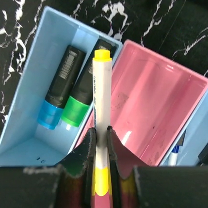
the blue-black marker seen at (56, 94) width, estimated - 0.025 meters
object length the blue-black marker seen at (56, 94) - 0.104 meters
